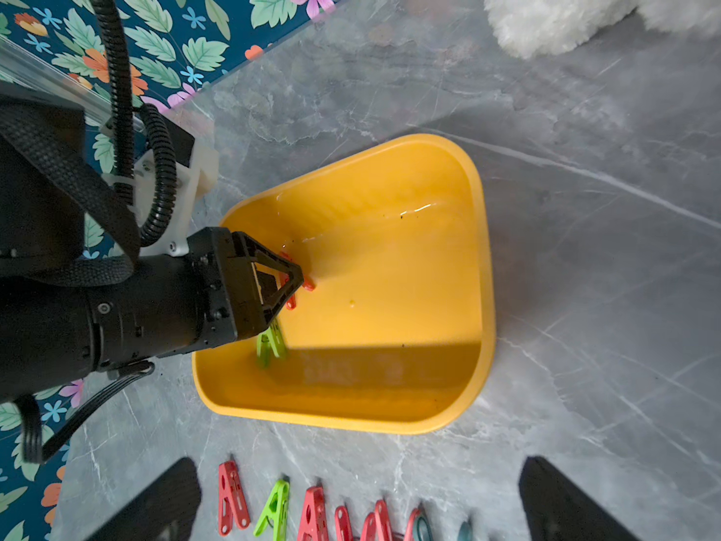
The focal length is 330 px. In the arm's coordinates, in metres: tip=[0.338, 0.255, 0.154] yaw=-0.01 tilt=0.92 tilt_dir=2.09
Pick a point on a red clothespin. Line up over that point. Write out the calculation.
Red clothespin: at (312, 531)
Where the gripper would land: (478, 433)
Gap right in the picture ≈ -0.125 m
Gap up in the picture ≈ -0.070 m
Picture right, in the arm's axes = (cos(yaw), sin(yaw)) = (cos(-0.01), sin(-0.01)) = (1.000, -0.010)
Picture up, in the arm's axes = (-sin(yaw), cos(yaw)) = (0.010, 1.000)
Move = gap right · picture right + gap up · picture up = -0.125 · (1.000, -0.010) + (-0.070) · (0.010, 1.000) = (-0.126, -0.069) m
Goal = tip + move = (0.338, 0.255) + (-0.126, -0.069) = (0.212, 0.186) m
Length of the move = √((-0.126)² + (-0.069)²) = 0.144 m
Lined up before moving (within 0.02 m)? 0.144 ≥ 0.02, so no
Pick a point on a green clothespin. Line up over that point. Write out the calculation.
Green clothespin: at (276, 506)
Where the gripper would land: (478, 433)
Gap right in the picture ≈ -0.173 m
Gap up in the picture ≈ -0.065 m
Picture right, in the arm's axes = (cos(yaw), sin(yaw)) = (cos(-0.01), sin(-0.01)) = (1.000, -0.010)
Picture up, in the arm's axes = (-sin(yaw), cos(yaw)) = (0.010, 1.000)
Move = gap right · picture right + gap up · picture up = -0.173 · (1.000, -0.010) + (-0.065) · (0.010, 1.000) = (-0.174, -0.063) m
Goal = tip + move = (0.338, 0.255) + (-0.174, -0.063) = (0.164, 0.192) m
Length of the move = √((-0.174)² + (-0.063)²) = 0.185 m
Lined up before moving (within 0.02 m)? 0.185 ≥ 0.02, so no
